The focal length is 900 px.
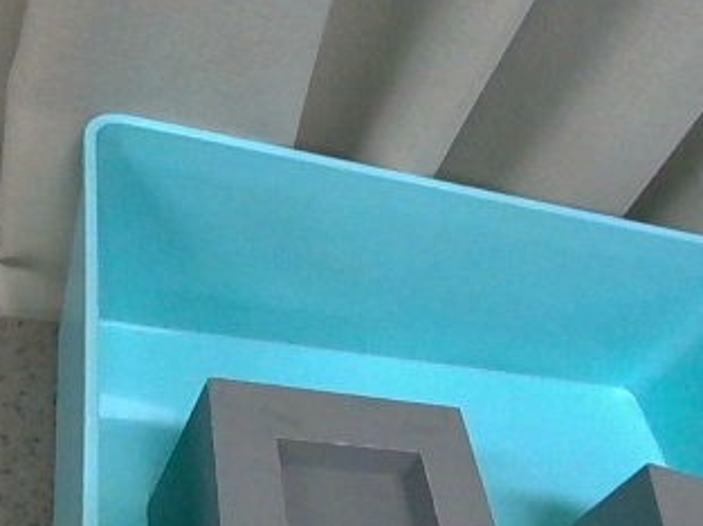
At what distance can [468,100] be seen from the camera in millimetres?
340

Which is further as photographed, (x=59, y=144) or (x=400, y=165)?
(x=400, y=165)

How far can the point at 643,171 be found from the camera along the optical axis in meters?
0.430

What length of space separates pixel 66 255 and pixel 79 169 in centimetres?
4.8

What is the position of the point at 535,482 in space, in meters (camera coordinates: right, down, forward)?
(0.084, 0.101, 0.416)

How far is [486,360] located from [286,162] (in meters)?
0.168

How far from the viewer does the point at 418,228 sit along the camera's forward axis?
374mm

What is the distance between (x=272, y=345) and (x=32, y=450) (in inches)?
4.83

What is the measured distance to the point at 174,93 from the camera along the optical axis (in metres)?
0.303

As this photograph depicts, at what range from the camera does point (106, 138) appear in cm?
30.6

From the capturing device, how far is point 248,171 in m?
0.334

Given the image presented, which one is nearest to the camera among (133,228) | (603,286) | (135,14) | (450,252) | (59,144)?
(135,14)

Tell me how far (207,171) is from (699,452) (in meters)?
0.275

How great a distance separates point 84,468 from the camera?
0.208 m

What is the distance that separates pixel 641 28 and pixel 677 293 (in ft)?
0.461

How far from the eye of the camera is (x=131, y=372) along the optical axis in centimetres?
36.3

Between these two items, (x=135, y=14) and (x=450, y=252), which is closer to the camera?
(x=135, y=14)

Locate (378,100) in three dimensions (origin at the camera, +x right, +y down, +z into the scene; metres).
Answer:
(0.009, -0.061, 0.348)

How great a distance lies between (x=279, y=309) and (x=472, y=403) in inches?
4.35

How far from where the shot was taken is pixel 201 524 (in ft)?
0.815

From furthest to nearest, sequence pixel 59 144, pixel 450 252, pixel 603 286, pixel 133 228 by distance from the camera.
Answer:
1. pixel 603 286
2. pixel 450 252
3. pixel 133 228
4. pixel 59 144

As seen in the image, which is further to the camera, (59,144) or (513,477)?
(513,477)

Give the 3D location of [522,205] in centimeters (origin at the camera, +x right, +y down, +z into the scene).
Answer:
(6.9, -2.3, 38.0)
